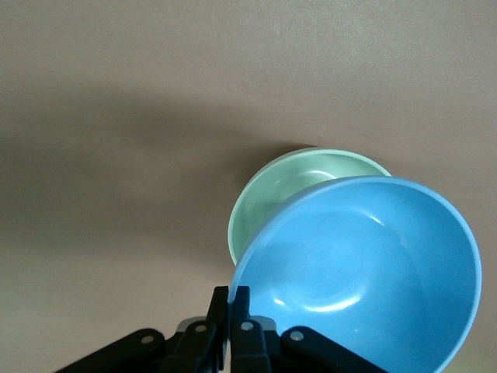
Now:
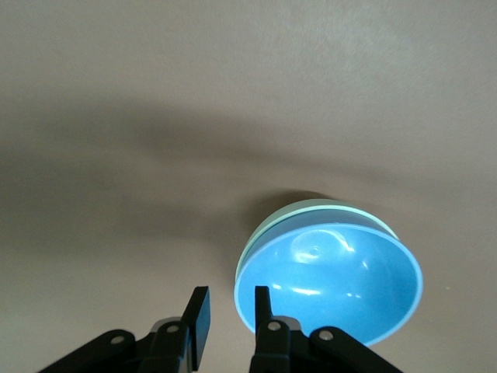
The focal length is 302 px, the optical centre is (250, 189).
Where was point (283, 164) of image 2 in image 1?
[275, 115]
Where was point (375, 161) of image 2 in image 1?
[371, 110]
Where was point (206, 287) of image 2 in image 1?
on the gripper
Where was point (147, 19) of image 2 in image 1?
out of view
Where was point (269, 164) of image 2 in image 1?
[259, 115]
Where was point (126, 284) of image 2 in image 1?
[115, 249]
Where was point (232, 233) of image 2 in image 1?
[223, 192]
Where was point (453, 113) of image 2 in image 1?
[453, 55]
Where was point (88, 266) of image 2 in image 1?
[74, 231]
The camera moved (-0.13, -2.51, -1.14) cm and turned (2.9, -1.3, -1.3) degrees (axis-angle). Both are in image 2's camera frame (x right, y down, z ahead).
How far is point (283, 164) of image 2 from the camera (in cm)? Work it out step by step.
Match in image 1: (275, 115)
Lens distortion: small
Corrected for the turn = (275, 115) rotated by (-2.9, 1.3, 1.3) degrees = (283, 132)
Shift in y = 132 - 164 = -32 px
Pixels from centre = 132 - 189 = -57 px
Depth = (focal length * move down - pixels from centre * move ahead) / shift = (302 * (-2.51) - (-57) * (-1.14)) / (-32) = (-758.02 - 64.98) / (-32) = -823 / (-32) = 25.7 cm
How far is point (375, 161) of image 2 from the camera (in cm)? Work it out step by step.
Match in image 1: (371, 110)
Lens distortion: small
Corrected for the turn = (371, 110) rotated by (-2.9, 1.3, 1.3) degrees = (379, 128)
Shift in y = 128 - 161 = -33 px
Pixels from centre = 128 - 189 = -61 px
Depth = (focal length * move down - pixels from centre * move ahead) / shift = (302 * (-2.51) - (-61) * (-1.14)) / (-33) = (-758.02 - 69.54) / (-33) = -827.56 / (-33) = 25.1 cm
